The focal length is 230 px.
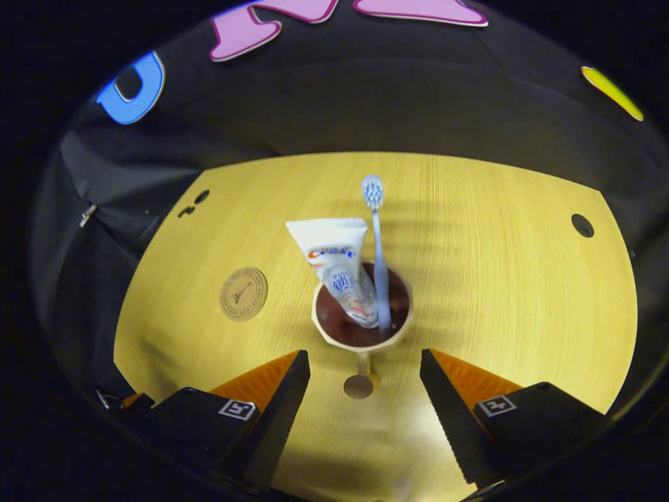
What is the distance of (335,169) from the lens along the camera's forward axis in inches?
16.20

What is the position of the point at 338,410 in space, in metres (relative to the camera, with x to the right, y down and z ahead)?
(-0.003, 0.206, 0.196)

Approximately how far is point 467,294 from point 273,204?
0.362m

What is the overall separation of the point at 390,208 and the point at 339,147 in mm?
197

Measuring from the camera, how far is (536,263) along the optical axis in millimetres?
210

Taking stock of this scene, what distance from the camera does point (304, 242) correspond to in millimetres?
138

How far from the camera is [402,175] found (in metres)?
0.358

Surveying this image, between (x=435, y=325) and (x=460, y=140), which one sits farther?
(x=460, y=140)

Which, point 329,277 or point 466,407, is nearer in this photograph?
point 466,407

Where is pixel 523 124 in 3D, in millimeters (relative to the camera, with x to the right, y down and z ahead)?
(279, -229, 194)

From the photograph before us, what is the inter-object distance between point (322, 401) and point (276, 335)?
114 mm

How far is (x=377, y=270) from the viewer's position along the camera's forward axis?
0.545 feet

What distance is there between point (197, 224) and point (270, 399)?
0.504 m

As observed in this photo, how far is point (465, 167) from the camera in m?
0.331

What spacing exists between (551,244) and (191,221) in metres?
0.728

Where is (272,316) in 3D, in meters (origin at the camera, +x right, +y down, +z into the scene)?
(-0.087, 0.099, 0.286)

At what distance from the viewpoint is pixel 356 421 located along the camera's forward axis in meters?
0.182

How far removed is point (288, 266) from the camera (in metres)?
0.321

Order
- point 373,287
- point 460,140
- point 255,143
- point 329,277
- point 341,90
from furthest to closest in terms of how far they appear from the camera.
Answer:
point 255,143 → point 460,140 → point 341,90 → point 373,287 → point 329,277

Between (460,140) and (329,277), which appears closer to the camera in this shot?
(329,277)

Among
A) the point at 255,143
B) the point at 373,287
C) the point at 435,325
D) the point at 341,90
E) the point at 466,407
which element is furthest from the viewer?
the point at 255,143

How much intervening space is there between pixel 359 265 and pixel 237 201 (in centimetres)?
40.7

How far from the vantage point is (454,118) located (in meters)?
0.251
